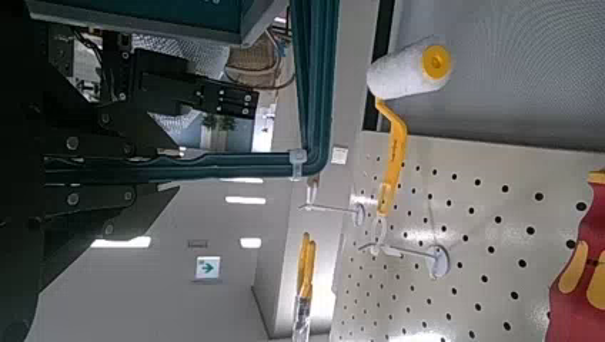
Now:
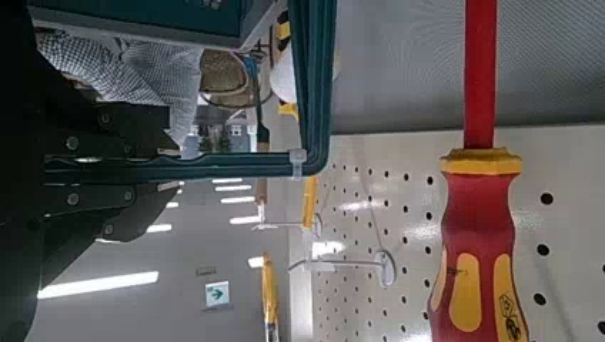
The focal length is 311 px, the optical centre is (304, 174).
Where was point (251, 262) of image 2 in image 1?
[244, 242]
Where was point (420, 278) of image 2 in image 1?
[477, 274]
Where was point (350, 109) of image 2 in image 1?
[412, 110]
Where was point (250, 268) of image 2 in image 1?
[241, 247]
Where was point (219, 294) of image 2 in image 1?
[209, 268]
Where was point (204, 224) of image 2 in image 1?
[204, 198]
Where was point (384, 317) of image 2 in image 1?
[427, 305]
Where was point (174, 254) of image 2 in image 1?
[171, 223]
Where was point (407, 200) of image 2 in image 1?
[475, 203]
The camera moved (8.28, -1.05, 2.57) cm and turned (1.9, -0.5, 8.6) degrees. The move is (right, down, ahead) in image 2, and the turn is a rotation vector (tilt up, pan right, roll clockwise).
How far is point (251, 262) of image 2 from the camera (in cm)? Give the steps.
Same point in image 1: (244, 242)
Lens distortion: small
Corrected for the turn = (244, 242) rotated by (-1.9, 0.5, -8.6) degrees = (258, 261)
Disparity in x = 258 − 251 = 7 px, too small to triangulate
Depth ≈ 333.6 cm
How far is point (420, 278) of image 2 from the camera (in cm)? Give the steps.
Same point in image 1: (477, 274)
Lens distortion: small
Corrected for the turn = (477, 274) rotated by (-1.9, 0.5, -8.6) degrees = (496, 258)
Disparity in x = 496 − 420 = 76 px
Pixels from centre = 496 − 304 = 192 px
Depth = (focal length × move right − pixels from centre × move ahead) / disparity = (311 × 8.28 − 192 × 2.57) / 76 = (2575.08 − 493.44) / 76 = 2081.64 / 76 = 27.4 cm
